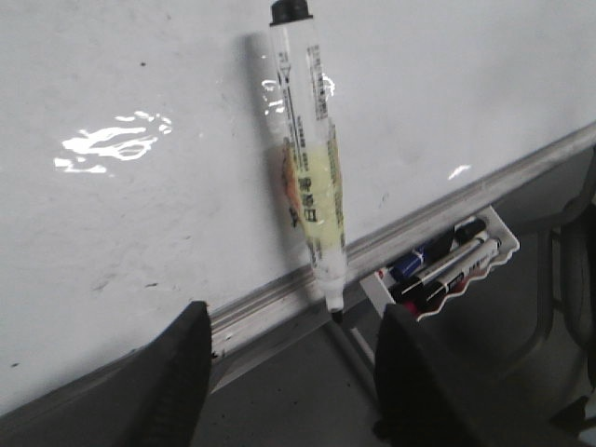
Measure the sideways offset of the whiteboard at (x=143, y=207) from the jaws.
50 millimetres left
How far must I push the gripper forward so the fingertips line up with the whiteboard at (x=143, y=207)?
46 millimetres
